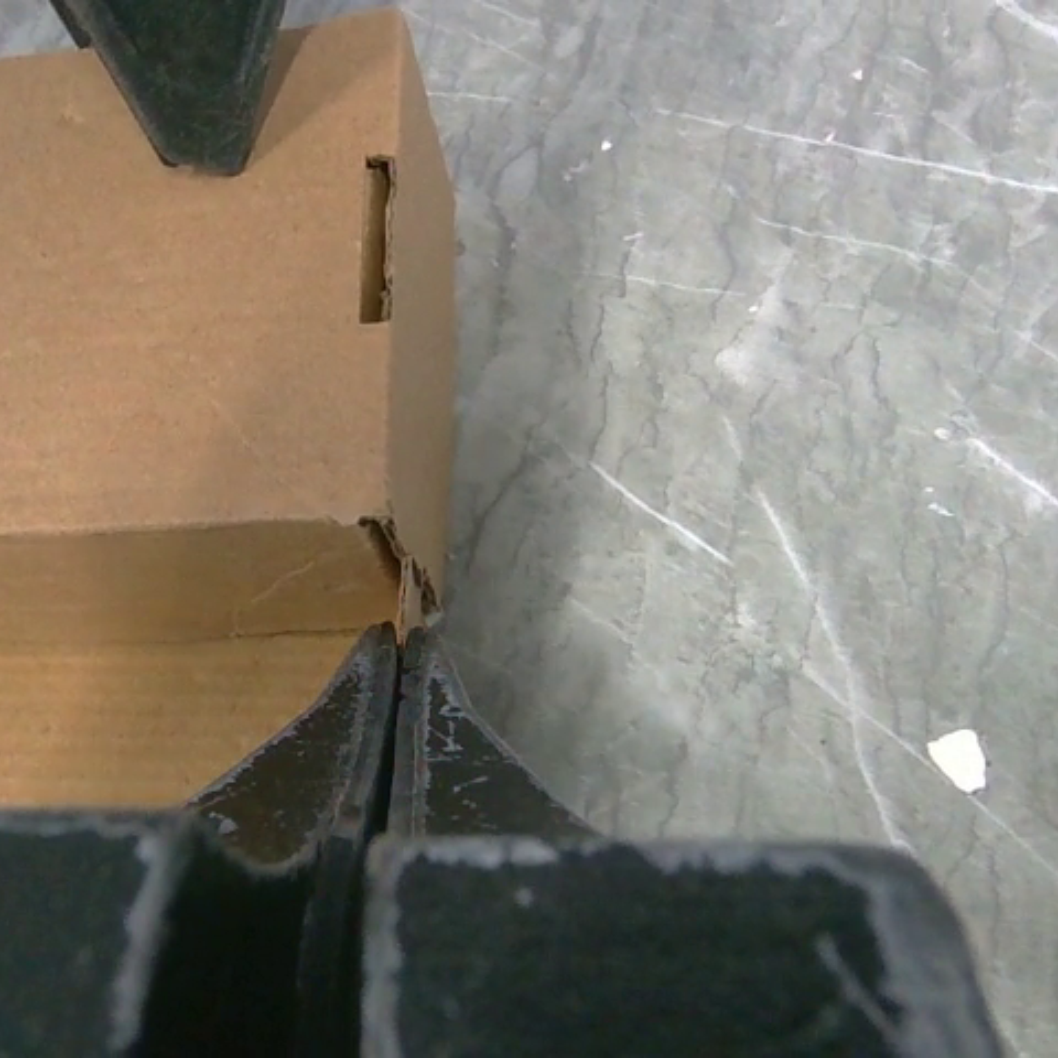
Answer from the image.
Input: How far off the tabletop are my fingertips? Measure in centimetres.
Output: 2.4 cm
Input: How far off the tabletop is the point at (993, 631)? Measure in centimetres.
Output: 0.0 cm
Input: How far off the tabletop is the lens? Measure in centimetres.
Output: 16.9 cm
